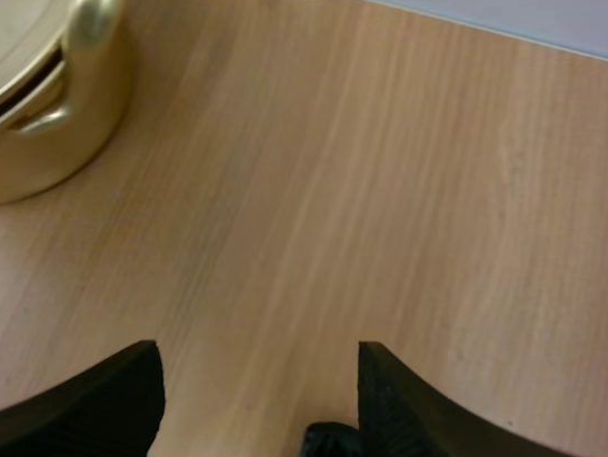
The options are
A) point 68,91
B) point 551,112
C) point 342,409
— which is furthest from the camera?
point 551,112

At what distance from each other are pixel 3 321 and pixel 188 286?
8.2 cm

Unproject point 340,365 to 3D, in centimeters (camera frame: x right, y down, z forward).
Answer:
(1.5, 5.7, 17.7)

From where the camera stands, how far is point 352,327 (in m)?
0.181

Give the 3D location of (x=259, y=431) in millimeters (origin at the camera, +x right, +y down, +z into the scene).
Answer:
(-18, 82, 170)

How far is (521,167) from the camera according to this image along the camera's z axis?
20.1cm

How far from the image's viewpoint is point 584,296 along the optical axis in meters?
0.183

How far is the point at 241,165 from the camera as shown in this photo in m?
0.205

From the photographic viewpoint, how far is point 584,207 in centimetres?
19.4

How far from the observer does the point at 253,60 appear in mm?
222

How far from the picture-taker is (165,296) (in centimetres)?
18.7

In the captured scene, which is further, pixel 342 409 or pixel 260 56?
pixel 260 56

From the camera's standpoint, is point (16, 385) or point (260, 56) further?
point (260, 56)

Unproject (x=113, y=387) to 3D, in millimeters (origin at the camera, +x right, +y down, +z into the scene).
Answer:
(-43, 36, 96)

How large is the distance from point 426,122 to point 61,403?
186 millimetres

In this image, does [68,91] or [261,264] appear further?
[261,264]

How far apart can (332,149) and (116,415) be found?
14.7cm

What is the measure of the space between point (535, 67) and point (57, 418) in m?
0.243

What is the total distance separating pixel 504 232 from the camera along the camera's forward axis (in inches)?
7.55

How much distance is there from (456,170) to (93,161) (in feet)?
0.563

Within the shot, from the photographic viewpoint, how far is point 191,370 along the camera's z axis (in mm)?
178

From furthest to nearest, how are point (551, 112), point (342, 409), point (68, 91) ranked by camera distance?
point (551, 112)
point (342, 409)
point (68, 91)

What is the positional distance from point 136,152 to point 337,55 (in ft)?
0.365
